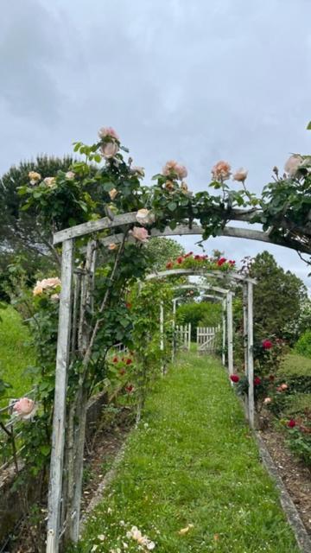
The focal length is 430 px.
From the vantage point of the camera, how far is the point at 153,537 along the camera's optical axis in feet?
8.61

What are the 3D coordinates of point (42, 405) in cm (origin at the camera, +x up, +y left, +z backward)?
(-74, 65, -245)

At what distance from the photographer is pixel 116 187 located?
220 centimetres

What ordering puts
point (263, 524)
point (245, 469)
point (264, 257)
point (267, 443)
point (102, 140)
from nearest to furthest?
point (102, 140), point (263, 524), point (245, 469), point (267, 443), point (264, 257)

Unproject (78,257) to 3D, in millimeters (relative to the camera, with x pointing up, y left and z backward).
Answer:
(116, 460, -2539)

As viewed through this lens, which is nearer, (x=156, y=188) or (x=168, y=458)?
(x=156, y=188)

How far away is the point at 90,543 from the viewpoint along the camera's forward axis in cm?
247

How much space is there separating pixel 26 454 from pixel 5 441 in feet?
0.86

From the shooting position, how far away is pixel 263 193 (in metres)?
2.16

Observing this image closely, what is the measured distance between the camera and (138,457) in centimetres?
392

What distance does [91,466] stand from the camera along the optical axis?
12.6 feet

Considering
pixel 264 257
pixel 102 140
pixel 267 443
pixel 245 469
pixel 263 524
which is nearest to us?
pixel 102 140

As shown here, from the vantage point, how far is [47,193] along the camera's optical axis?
226 centimetres

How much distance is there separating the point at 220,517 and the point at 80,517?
95cm

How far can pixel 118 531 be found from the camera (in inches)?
104

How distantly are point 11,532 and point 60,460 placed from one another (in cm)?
72

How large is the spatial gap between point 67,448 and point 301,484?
247 centimetres

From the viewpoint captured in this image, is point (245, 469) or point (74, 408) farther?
point (245, 469)

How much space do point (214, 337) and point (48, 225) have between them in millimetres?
11018

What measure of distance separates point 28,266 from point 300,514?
1169 cm

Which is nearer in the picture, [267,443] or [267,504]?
[267,504]

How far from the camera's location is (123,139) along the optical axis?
7.28ft

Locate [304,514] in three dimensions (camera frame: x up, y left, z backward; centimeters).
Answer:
(-177, -111, -318)
